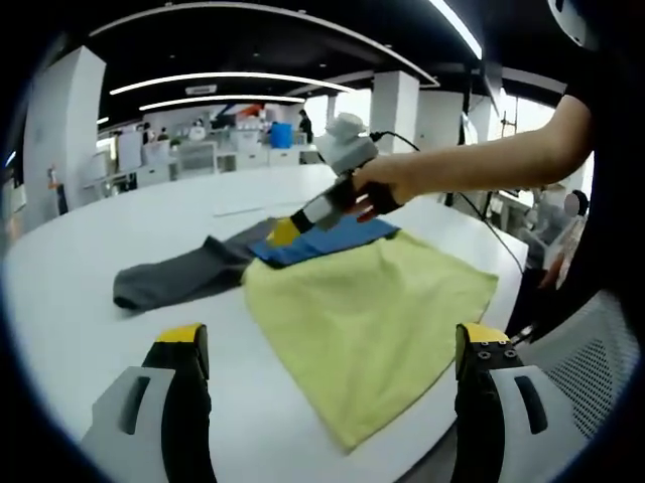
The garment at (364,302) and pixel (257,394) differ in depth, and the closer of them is pixel (257,394).
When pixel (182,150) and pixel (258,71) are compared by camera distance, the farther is pixel (258,71).
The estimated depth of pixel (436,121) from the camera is 411 cm.
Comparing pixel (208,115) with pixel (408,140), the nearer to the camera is pixel (408,140).
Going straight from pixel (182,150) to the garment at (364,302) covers 229 cm.
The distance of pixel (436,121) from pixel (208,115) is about 638 cm.
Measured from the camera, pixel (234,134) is 207 cm away.
